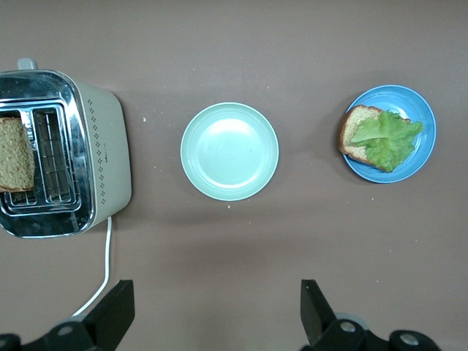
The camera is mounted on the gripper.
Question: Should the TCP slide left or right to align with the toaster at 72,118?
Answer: Left.

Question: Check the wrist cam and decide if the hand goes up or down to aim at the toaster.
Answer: Up.

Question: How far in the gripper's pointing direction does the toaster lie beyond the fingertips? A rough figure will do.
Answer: ~10 inches.

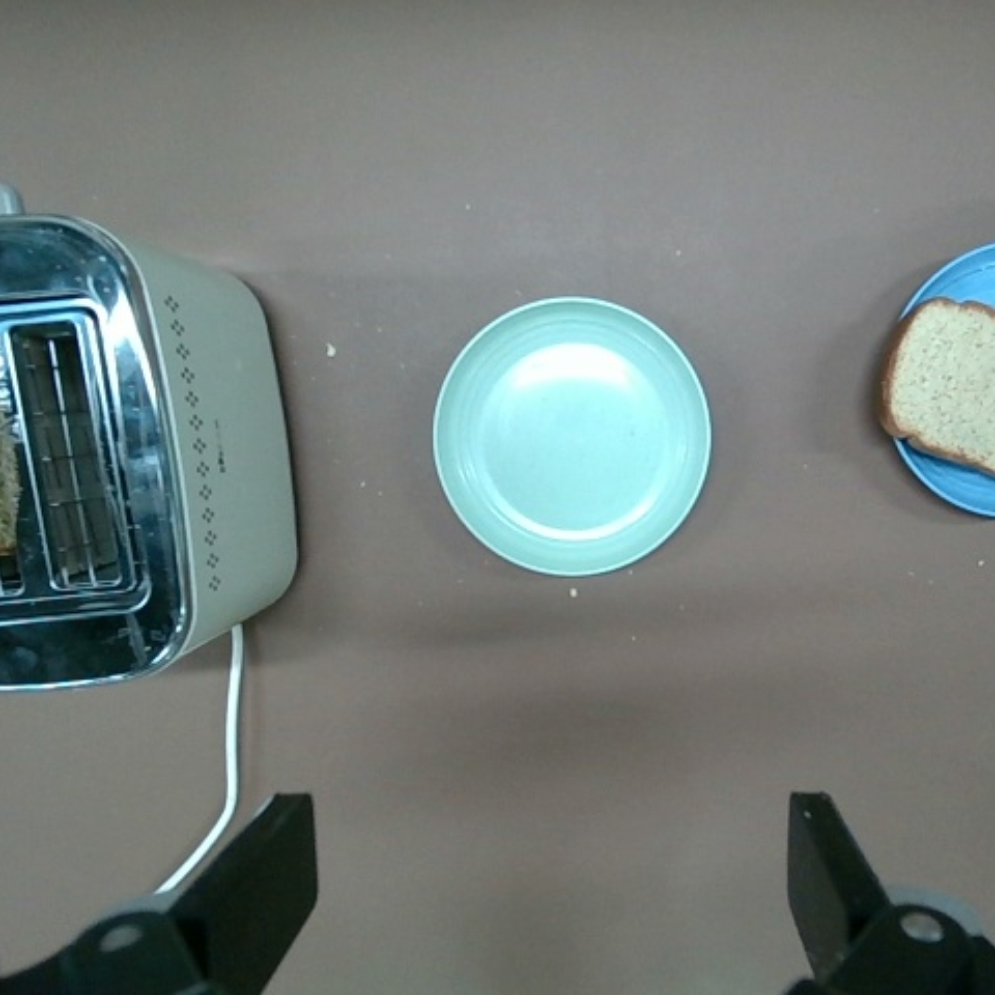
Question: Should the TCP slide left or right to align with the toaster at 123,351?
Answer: Left.

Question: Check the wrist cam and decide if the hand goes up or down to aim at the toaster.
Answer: Up.

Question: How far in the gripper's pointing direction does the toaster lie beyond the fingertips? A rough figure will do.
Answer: ~10 inches.

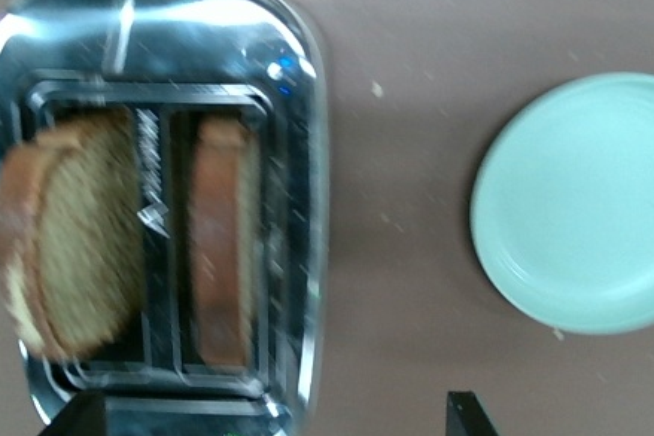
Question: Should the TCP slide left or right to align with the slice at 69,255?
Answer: Left.

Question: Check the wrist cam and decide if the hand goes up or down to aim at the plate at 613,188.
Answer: Up.

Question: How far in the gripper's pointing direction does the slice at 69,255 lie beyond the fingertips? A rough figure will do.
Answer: ~3 inches.

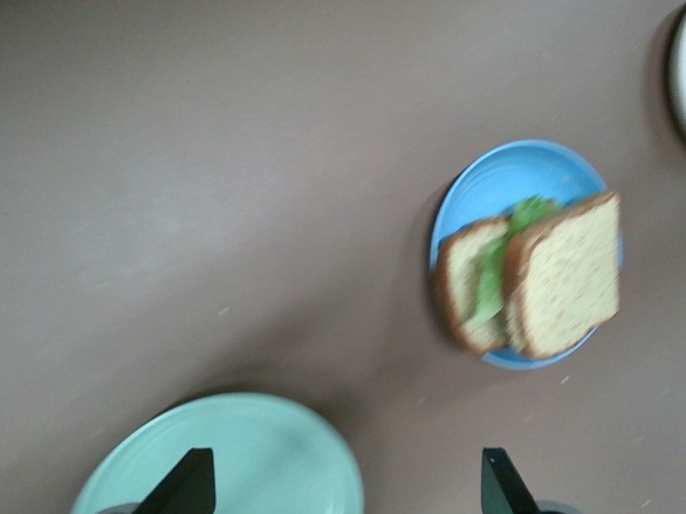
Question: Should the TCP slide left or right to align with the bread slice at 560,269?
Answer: Right.

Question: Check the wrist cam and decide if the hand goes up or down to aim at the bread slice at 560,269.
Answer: Up.

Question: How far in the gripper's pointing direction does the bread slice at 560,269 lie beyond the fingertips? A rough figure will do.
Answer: ~8 inches.

